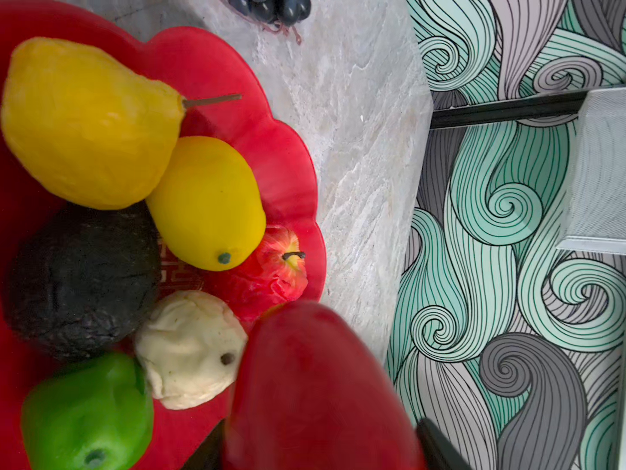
Question: To the gripper's fingertips, which is closer: the lemon at (x=205, y=200) or the cream pear at (x=186, y=348)?
Answer: the cream pear

Question: Which lateral direction should the end effector move to line up with the yellow pear at (x=84, y=125)?
Answer: left

Question: Toward which side of the picture must the green fruit at (x=86, y=419) be pushed to come into line with the gripper?
Answer: right

Question: For the avocado at (x=80, y=276) to end up at the red apple at (x=277, y=273), does it shift right or left?
Answer: right

